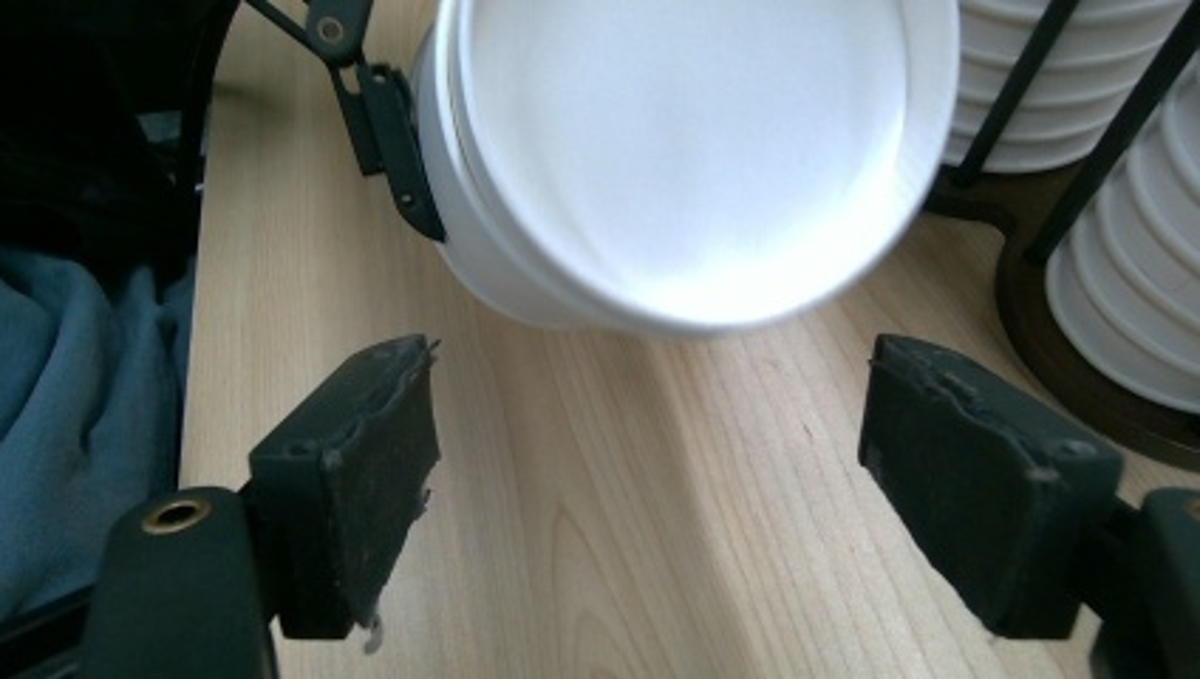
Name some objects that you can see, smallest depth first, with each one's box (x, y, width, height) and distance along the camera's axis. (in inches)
white plate: [1126, 82, 74, 192], 5.8 in
white plate: [1101, 144, 99, 173], 5.9 in
white plate: [1073, 192, 127, 187], 6.3 in
white plate: [1047, 209, 153, 204], 7.0 in
white plate: [959, 45, 199, 63], 7.4 in
white plate: [954, 88, 175, 51], 7.6 in
white plate: [942, 124, 162, 49], 8.1 in
black dish rack: [923, 0, 277, 472], 8.1 in
blue cloth: [0, 246, 192, 374], 8.9 in

